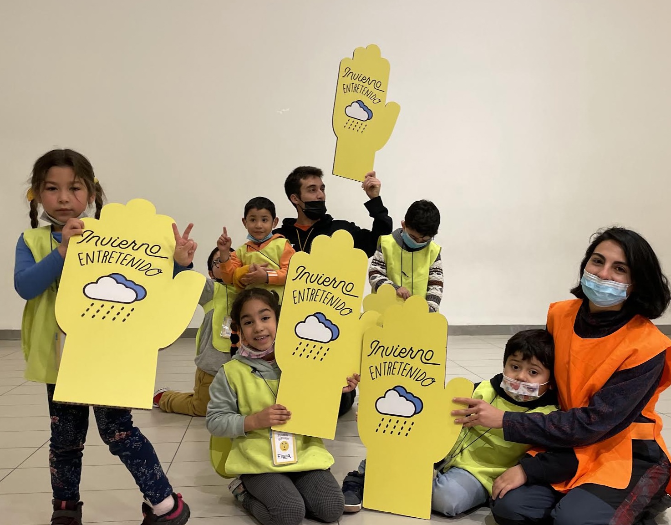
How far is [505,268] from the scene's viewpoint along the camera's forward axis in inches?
230

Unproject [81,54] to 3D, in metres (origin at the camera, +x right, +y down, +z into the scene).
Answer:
(-2.16, -1.77, 5.35)

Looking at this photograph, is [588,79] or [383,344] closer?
[383,344]

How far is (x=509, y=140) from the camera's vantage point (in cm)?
578

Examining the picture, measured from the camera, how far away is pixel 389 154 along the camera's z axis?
5701 mm

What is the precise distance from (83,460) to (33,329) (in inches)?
41.3

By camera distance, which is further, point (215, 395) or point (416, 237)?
point (416, 237)

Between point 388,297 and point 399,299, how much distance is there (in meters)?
0.23

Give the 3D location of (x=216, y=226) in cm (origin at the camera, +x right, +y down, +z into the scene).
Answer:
(-105, -32, 552)

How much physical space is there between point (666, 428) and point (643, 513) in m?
1.37

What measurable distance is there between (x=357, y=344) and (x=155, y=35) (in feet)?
14.1

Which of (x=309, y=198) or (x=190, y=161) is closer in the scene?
(x=309, y=198)

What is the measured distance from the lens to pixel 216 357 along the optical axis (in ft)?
10.0

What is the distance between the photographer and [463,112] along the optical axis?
5739 millimetres

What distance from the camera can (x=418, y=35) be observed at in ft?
18.6

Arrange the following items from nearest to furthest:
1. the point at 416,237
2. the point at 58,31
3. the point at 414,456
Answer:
the point at 414,456 → the point at 416,237 → the point at 58,31

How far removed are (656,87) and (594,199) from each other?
3.84 ft

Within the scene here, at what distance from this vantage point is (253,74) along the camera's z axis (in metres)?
5.51

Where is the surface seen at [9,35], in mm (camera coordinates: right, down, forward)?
(-2760, -1918, 5300)

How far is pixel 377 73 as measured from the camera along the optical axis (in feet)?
9.74

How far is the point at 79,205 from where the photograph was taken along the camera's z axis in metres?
1.78

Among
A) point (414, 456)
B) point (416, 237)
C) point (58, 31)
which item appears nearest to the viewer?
point (414, 456)

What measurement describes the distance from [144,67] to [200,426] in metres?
3.56
